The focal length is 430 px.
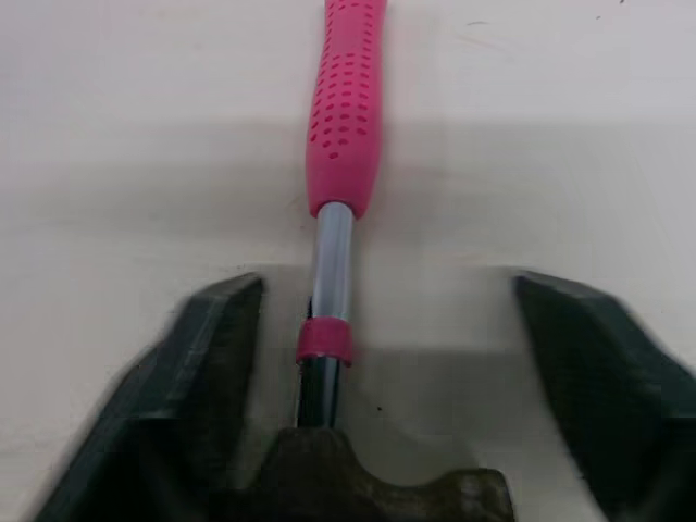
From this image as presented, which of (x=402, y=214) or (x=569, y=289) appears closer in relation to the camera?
(x=569, y=289)

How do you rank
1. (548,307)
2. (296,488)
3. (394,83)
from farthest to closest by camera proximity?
(394,83), (548,307), (296,488)

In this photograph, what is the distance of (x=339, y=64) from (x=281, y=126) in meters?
0.028

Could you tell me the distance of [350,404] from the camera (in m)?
0.096

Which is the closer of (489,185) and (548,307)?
(548,307)

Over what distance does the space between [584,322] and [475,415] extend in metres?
0.035

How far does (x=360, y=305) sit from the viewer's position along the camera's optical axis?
0.107 metres

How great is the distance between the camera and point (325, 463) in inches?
2.59

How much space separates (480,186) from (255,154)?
70mm

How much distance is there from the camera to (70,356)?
10.6cm

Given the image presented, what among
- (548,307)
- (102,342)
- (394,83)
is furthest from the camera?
(394,83)

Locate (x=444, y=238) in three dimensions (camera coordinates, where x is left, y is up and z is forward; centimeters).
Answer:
(-2.6, 0.6, 11.6)

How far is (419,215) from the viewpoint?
121 mm

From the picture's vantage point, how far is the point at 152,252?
12.0 cm

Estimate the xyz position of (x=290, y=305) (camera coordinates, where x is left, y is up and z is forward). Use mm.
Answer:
(15, -11, 108)

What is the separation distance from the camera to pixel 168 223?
0.125 meters

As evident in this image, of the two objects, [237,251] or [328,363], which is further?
[237,251]

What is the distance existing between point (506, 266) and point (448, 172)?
35 mm

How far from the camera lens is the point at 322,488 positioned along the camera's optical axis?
0.208ft

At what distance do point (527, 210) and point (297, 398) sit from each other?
0.264 feet

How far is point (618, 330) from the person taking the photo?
0.219ft

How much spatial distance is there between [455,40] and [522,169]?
0.064 metres

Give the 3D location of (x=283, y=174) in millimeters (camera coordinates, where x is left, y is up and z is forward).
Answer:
(20, 26, 132)
